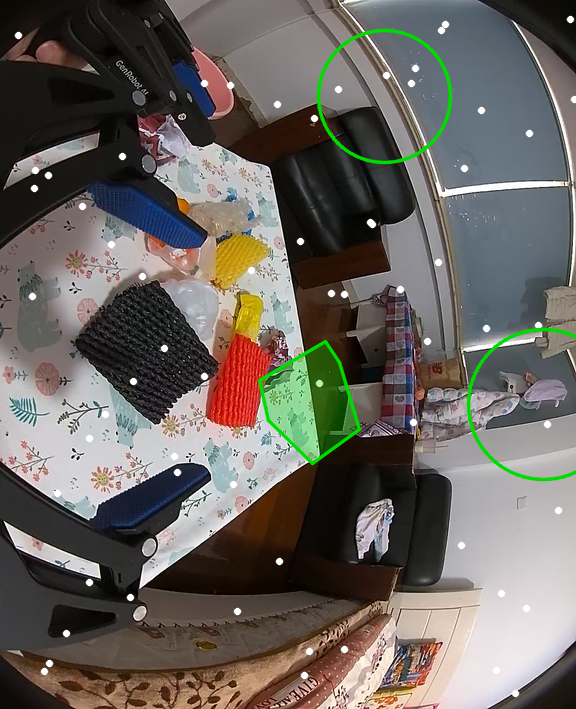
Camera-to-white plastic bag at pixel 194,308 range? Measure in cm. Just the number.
21.2
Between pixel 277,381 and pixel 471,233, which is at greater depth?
pixel 471,233
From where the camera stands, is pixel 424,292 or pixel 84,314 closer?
pixel 84,314
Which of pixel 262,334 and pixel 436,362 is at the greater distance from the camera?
pixel 436,362
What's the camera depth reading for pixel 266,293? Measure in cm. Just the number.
39.1
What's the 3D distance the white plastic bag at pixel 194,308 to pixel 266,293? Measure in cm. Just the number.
19.3
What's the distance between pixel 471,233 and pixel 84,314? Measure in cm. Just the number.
223.7
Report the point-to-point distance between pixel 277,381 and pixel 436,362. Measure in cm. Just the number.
195.0
